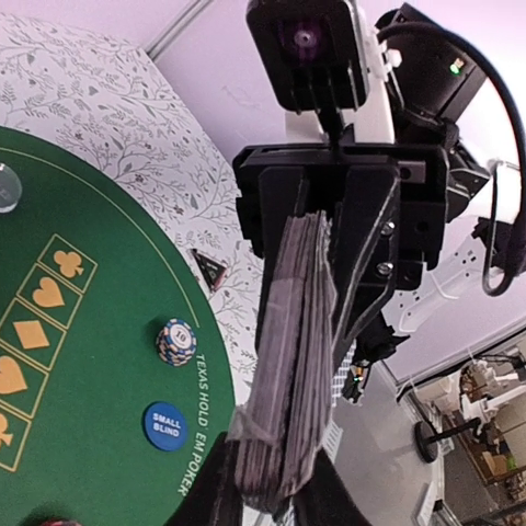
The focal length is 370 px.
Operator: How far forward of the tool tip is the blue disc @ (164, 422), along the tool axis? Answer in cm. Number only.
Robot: 15.9
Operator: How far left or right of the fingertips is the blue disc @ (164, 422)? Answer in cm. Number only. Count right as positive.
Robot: -9.7
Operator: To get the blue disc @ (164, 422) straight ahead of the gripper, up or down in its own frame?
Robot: down
